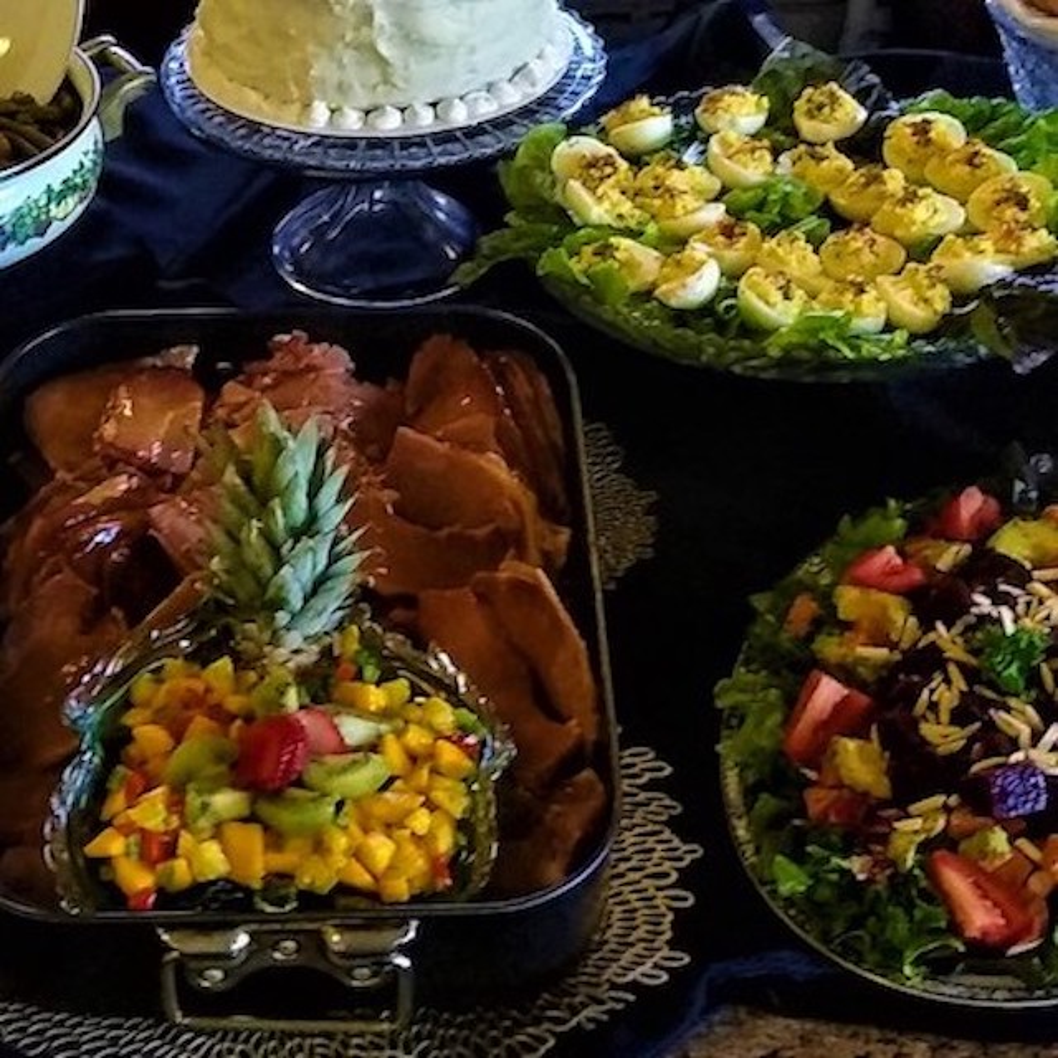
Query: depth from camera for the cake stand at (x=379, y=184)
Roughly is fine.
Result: 2.1 metres.
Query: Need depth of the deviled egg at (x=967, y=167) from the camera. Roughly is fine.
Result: 2.0 metres.
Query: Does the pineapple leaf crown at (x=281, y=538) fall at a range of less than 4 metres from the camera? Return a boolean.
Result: True
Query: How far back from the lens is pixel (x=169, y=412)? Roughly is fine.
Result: 1.8 metres.
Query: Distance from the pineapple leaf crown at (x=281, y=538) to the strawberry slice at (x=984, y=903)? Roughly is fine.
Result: 0.4 metres.
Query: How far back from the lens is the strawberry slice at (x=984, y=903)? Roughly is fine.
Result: 1.5 metres.
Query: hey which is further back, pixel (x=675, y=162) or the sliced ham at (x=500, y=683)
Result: Pixel (x=675, y=162).
